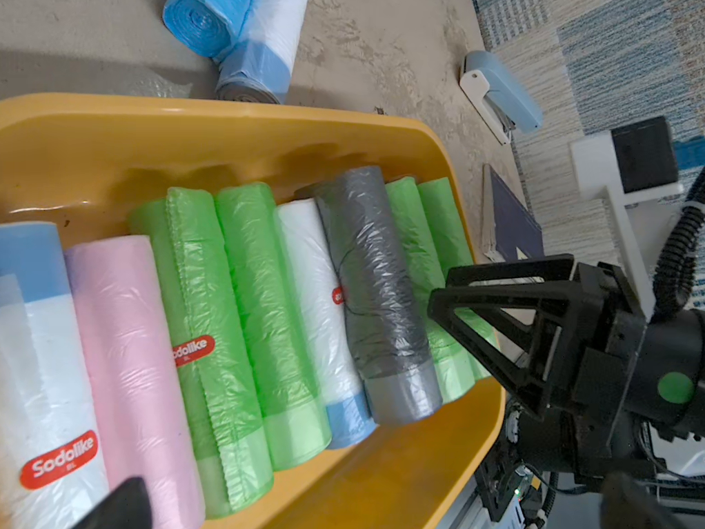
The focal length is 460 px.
<question>From the camera's view, is the claim 'the grey plastic roll located at column 384, row 325 is not left of the green roll located at column 182, row 227' mistaken?</question>
<answer>no</answer>
<question>In the horizontal range covered by the green roll located at column 182, row 227 and the white roll located at column 306, row 238, is the green roll located at column 182, row 227 at the right or left end?</question>
<answer>left</answer>
<question>In the camera view, which side of the white roll located at column 306, row 238, right or left, faces toward the gripper?</question>
<answer>right</answer>
